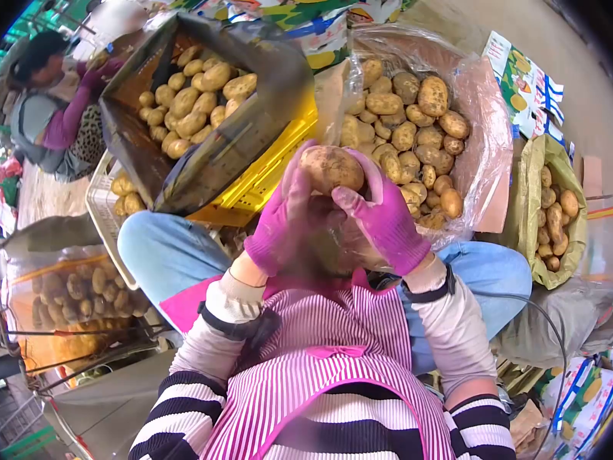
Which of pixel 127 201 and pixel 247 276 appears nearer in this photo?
pixel 247 276

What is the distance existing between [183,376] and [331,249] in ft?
2.010

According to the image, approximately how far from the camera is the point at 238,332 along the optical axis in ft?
0.981

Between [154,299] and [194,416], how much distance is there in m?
0.237

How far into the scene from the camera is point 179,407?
0.170 m

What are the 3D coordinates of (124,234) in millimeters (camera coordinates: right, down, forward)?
(-307, 0, 313)

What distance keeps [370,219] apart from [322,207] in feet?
0.264

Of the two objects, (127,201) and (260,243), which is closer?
(260,243)

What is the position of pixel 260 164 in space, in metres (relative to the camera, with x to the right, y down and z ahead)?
(-0.112, -0.162, 0.557)

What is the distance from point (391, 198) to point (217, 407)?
1.009 ft

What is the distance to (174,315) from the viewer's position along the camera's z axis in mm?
344

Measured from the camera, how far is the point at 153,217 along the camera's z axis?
34.3cm

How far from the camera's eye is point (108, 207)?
2.409 ft

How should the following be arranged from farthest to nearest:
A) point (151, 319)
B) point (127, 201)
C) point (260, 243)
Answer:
point (151, 319)
point (127, 201)
point (260, 243)

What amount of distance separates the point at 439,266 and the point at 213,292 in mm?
288

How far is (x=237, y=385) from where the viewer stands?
0.250m

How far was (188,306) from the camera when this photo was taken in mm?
357

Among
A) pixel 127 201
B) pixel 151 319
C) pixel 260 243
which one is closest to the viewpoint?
pixel 260 243

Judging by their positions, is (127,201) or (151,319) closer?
(127,201)

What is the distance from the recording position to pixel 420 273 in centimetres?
25.3

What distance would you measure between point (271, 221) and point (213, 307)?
0.460 ft

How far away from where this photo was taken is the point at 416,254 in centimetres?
24.3

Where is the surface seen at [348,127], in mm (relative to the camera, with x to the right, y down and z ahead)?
(115, -275, 583)
